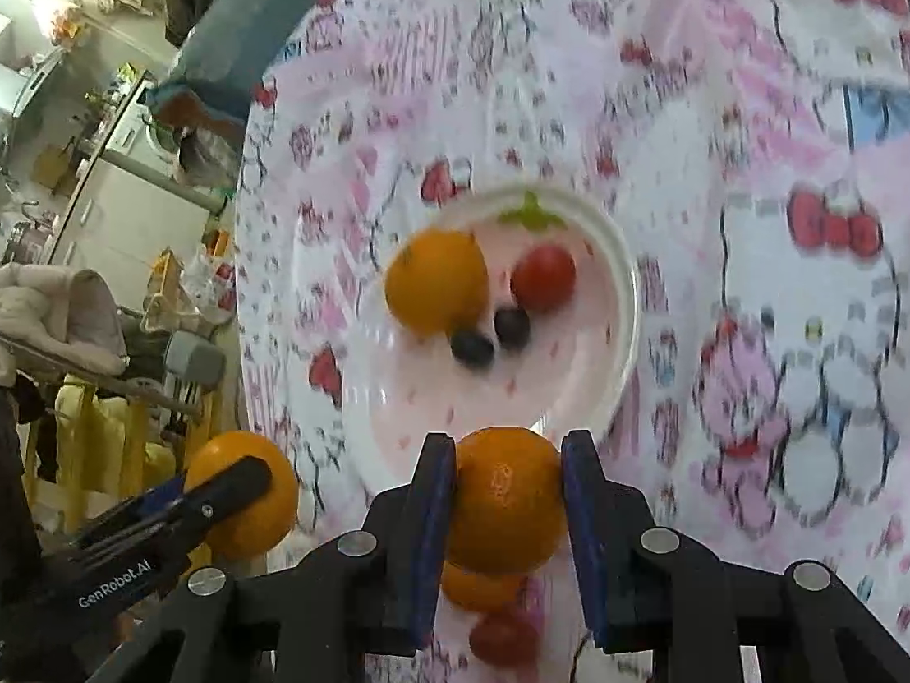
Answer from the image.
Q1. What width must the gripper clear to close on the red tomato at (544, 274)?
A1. It's about 3.4 cm across.

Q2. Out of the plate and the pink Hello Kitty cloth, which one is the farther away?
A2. The plate is the more distant one.

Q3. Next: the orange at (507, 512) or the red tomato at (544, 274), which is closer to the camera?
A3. The orange is nearer the lens.

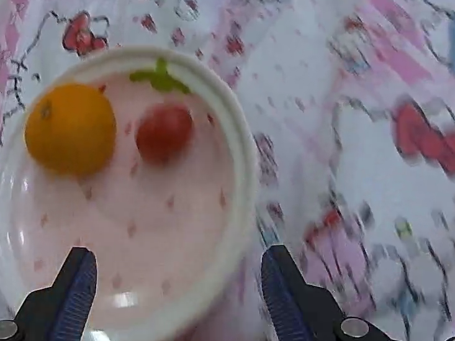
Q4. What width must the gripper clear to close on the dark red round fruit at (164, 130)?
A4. It's about 3.3 cm across.

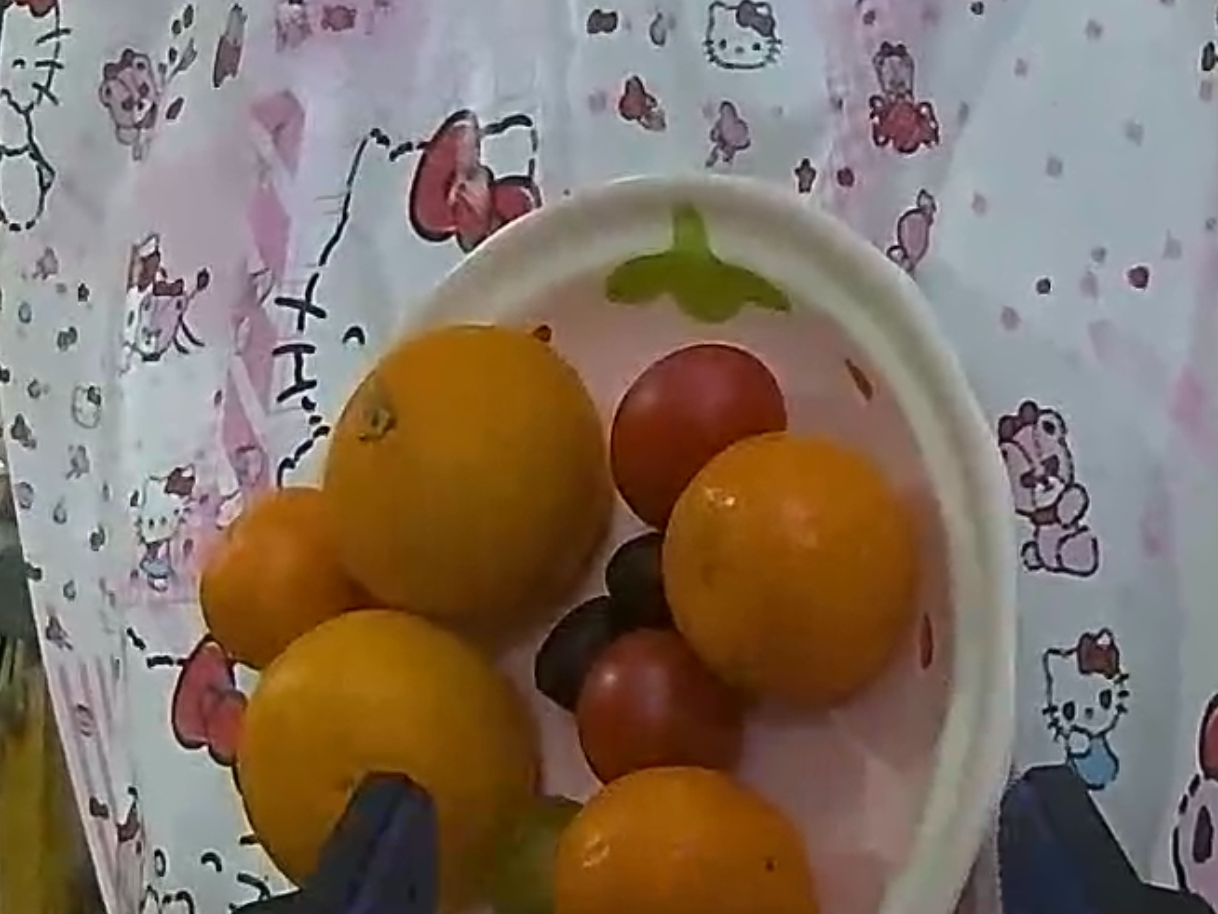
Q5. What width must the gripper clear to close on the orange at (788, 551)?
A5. It's about 4.2 cm across.

